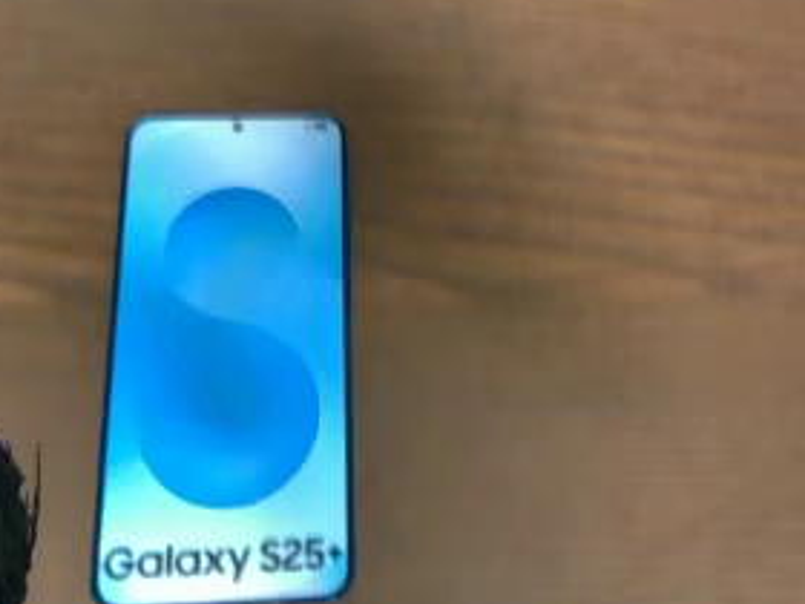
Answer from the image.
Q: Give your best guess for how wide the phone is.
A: Approximately 7.4 cm.
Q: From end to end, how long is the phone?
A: Approximately 15.5 cm.
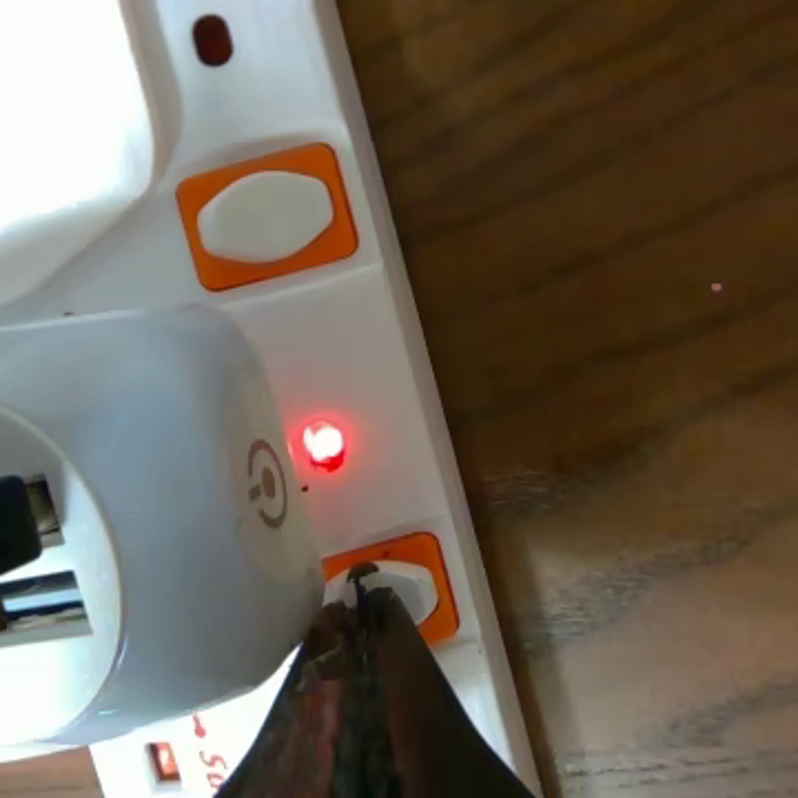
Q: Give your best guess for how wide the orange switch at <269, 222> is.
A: Approximately 1.5 cm.
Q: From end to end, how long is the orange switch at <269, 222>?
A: Approximately 2.3 cm.
